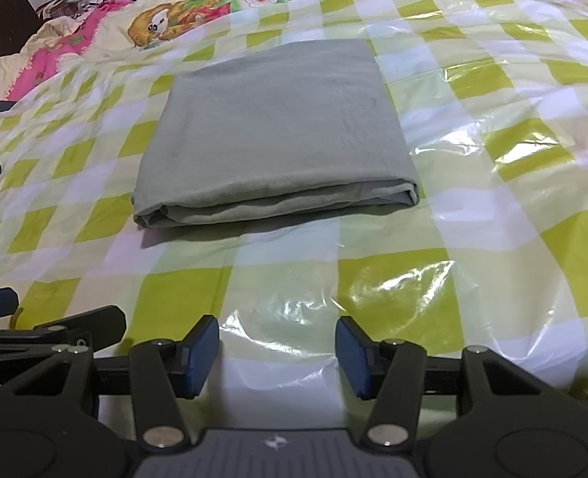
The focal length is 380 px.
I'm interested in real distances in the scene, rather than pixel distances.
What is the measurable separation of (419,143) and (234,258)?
15.9 cm

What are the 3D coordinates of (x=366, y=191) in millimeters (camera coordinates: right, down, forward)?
(43, -28, 222)

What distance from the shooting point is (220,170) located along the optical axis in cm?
24.8

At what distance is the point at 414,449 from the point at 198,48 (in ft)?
2.046

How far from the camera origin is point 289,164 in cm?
24.2

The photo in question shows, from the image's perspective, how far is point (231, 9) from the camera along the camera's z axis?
62.1 cm

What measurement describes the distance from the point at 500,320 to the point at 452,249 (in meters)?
0.047

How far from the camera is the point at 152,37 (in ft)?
2.423

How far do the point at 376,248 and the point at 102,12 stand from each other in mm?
1409

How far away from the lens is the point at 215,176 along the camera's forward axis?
9.56 inches

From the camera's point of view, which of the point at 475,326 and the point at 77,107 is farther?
the point at 77,107

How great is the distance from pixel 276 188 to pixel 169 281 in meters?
0.083

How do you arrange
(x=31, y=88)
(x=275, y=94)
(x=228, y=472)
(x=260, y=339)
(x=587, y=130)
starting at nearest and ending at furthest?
(x=228, y=472) < (x=260, y=339) < (x=587, y=130) < (x=275, y=94) < (x=31, y=88)

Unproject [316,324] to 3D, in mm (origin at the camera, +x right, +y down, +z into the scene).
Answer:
(10, 39, 171)

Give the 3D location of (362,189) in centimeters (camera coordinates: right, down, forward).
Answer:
(4.1, -2.9, 22.3)

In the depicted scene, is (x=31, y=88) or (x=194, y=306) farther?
(x=31, y=88)

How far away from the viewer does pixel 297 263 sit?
197 mm

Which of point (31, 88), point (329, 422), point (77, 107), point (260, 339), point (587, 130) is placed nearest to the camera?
point (329, 422)

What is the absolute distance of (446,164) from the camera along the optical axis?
242mm

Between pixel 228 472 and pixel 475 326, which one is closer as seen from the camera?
pixel 228 472

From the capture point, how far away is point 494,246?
0.180 m

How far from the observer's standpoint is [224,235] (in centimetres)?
23.6

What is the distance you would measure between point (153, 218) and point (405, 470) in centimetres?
23.1
